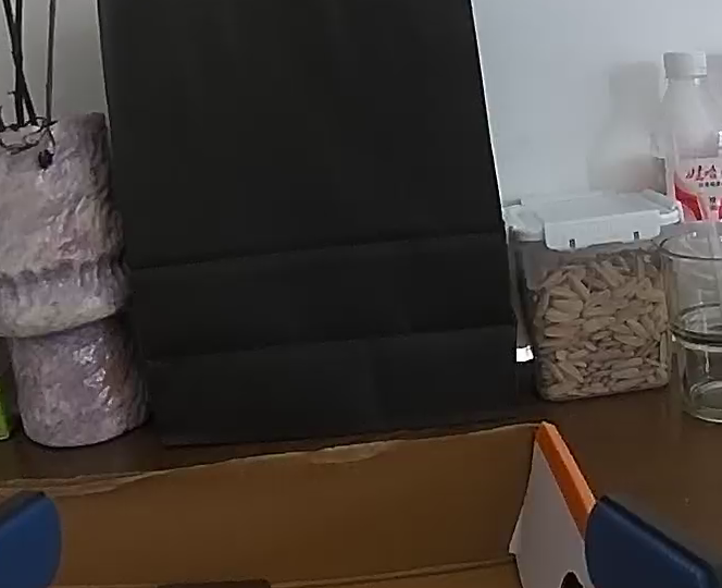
Which of these two is further from the camera: pixel (677, 438), pixel (599, 126)?

Pixel (599, 126).

In this image, is pixel (687, 403) over 9 inches away from the camera?

Yep.

Need depth of pixel (301, 34) from the camera. No need to be exact.

20 inches.

What's the as-the-crow-flies distance from pixel (301, 34) to pixel (547, 208)? No need to be exact.

8 inches.

How far do you reckon pixel (365, 265) is from pixel (677, 438)? No need to be exact.

9 inches.

I'd like the distance from the camera to pixel (349, 278). No need to be exact.

21 inches.

Checking: how far is pixel (365, 265) from my camera right now? No need to be exact.

21 inches.

I need to know if pixel (547, 208) is closer than 40 inches to the camera.

Yep.

